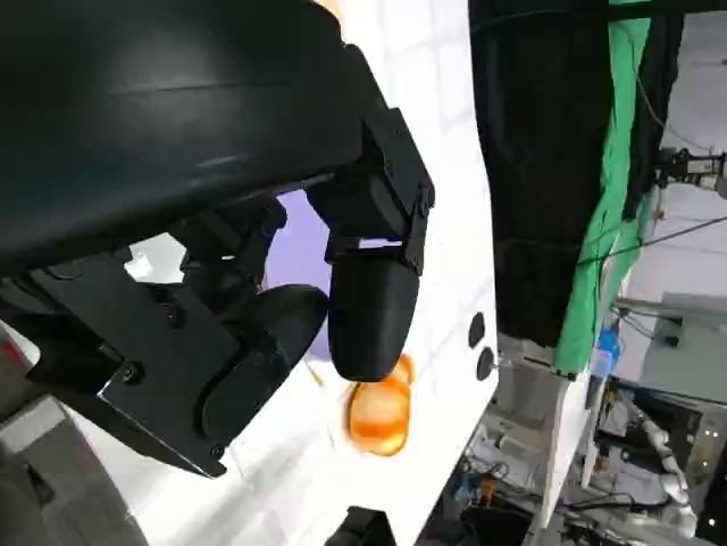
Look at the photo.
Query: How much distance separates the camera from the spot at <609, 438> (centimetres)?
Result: It's 226.6 cm away.
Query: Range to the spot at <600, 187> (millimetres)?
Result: Estimated at 832 mm.
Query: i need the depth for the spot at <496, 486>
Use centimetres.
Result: Close to 210.5 cm.
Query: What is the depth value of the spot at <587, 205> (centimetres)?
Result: It's roughly 85.7 cm from the lens.
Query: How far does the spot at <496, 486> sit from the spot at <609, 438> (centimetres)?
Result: Close to 66.4 cm.
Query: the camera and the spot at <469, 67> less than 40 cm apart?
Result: nope
